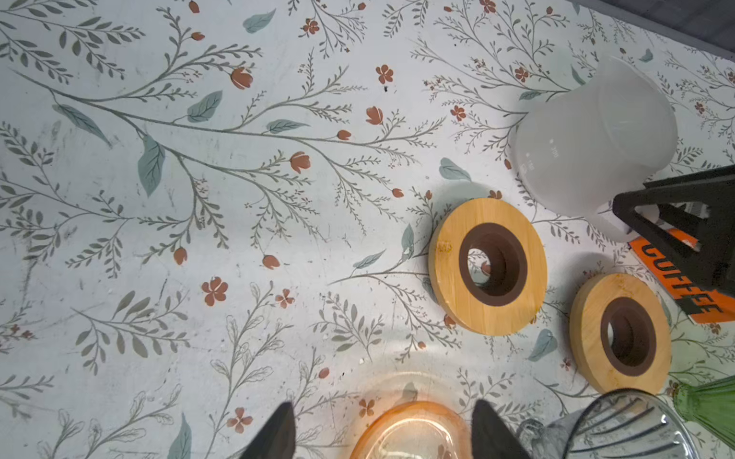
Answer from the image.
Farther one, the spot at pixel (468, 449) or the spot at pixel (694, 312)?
spot at pixel (694, 312)

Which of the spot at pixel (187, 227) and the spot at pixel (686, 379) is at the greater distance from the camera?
spot at pixel (686, 379)

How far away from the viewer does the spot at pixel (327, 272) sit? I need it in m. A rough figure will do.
0.24

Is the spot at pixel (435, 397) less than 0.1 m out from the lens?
No.

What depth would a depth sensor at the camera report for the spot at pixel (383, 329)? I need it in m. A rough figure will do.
0.24

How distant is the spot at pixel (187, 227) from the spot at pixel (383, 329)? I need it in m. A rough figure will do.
0.15

